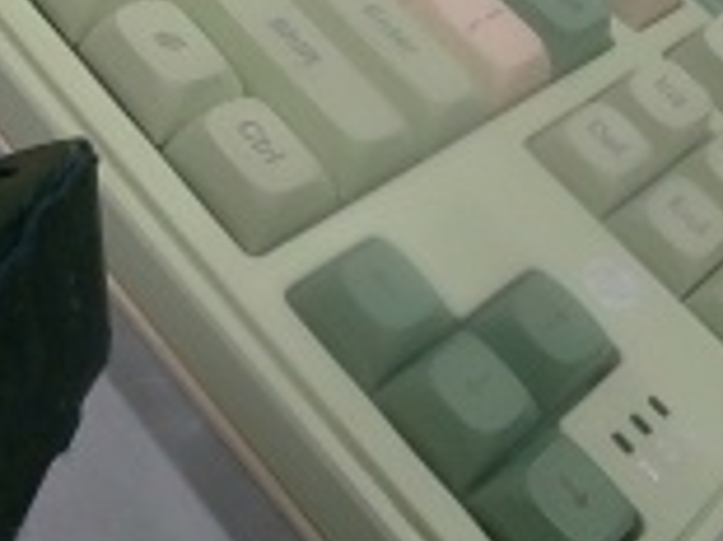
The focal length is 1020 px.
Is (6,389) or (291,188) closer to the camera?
(6,389)

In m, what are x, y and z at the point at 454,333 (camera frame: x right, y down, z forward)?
(0.014, 0.009, 0.152)

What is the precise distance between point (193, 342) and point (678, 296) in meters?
0.08

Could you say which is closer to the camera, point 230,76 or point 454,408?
point 454,408

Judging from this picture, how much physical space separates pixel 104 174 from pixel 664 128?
0.324ft

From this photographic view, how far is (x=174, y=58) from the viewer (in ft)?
0.51

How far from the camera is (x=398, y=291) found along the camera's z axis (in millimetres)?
149

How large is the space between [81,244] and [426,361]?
0.06 metres

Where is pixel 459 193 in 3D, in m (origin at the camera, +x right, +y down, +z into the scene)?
(0.016, -0.013, 0.169)

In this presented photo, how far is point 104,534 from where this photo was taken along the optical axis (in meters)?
0.14

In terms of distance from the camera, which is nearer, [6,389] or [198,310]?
[6,389]

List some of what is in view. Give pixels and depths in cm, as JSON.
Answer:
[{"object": "green arrow keys", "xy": [464, 375], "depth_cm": 14.3}]

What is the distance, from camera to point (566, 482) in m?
0.14

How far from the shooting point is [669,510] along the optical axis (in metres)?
0.15

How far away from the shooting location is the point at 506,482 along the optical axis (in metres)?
0.14

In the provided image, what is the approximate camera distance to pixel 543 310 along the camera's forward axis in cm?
15.5

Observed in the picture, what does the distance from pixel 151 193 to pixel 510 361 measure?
0.06m

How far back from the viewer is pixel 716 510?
0.501 feet
